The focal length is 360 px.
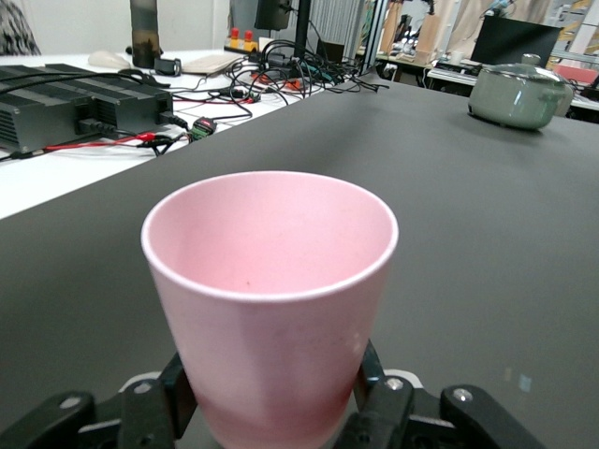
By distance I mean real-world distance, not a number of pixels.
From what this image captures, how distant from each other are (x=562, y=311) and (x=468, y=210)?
19.3cm

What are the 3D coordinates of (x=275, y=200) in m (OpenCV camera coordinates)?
(-0.010, -0.010, 0.134)

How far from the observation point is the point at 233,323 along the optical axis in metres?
0.078

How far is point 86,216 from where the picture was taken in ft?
1.123

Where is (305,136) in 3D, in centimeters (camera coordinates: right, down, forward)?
(0.6, -17.1, 67.1)

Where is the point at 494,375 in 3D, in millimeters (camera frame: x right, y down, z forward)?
(133, 102, 249)

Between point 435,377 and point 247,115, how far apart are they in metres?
0.640

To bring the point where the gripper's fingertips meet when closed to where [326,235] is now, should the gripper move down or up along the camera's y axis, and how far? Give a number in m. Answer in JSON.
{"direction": "up", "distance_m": 0.060}

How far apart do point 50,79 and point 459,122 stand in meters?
0.969

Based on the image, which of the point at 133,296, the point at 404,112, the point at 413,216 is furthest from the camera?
the point at 404,112

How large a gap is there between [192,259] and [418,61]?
3.093 meters

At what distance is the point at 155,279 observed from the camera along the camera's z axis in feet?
0.295

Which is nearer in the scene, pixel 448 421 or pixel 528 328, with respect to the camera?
pixel 448 421

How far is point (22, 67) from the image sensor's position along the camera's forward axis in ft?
1.779

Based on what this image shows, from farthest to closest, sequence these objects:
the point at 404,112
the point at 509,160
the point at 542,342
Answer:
the point at 404,112
the point at 509,160
the point at 542,342

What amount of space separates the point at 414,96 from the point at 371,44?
445 mm

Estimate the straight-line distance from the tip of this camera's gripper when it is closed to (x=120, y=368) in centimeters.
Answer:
10.9

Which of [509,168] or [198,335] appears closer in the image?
[198,335]

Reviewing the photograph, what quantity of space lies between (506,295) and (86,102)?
563 mm

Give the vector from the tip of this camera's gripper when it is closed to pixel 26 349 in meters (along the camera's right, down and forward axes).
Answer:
(-0.153, 0.009, 0.048)

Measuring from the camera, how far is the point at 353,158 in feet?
1.987

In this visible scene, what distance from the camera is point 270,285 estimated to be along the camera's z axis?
0.147m

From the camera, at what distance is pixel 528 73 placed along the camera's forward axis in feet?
3.331

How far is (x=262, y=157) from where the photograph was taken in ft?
1.791

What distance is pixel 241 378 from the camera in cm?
9.1

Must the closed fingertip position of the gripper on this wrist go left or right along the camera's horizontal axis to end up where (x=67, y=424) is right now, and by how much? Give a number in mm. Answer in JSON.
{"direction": "left", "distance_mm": 54}

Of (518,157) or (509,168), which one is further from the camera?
(518,157)
